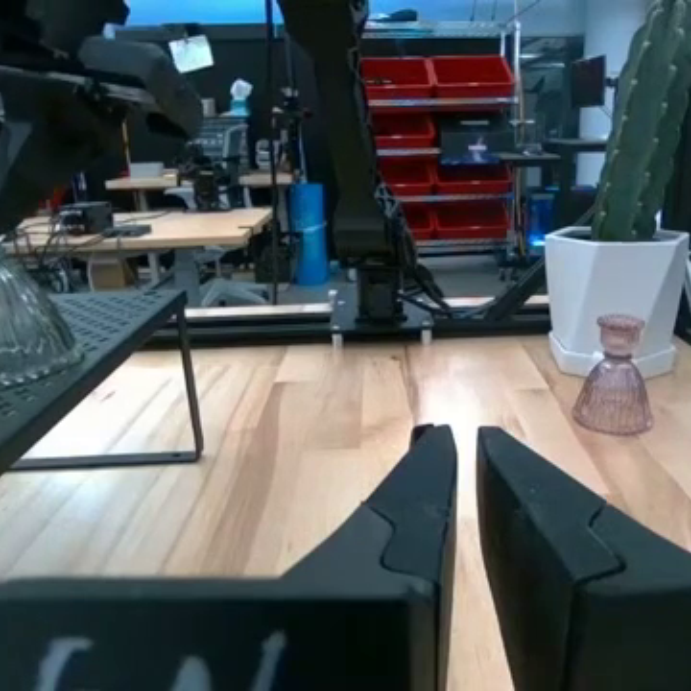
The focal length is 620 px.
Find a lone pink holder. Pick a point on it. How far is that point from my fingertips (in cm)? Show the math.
Where the fingertips would meet: at (469, 460), depth ≈ 11.0 cm
Lone pink holder: at (617, 377), depth ≈ 52.7 cm
Forward = object depth − fingertip depth = 52.7 − 11.0 = 41.7 cm
Right of the fingertips ≈ 16.4 cm
Down from the fingertips ≈ 0.3 cm
Total distance = √(forward² + right² + down²) = √(41.7² + 16.4² + 0.3²) = 44.8 cm
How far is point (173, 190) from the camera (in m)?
2.750
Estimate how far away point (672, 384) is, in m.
0.622
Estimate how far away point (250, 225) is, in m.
2.232
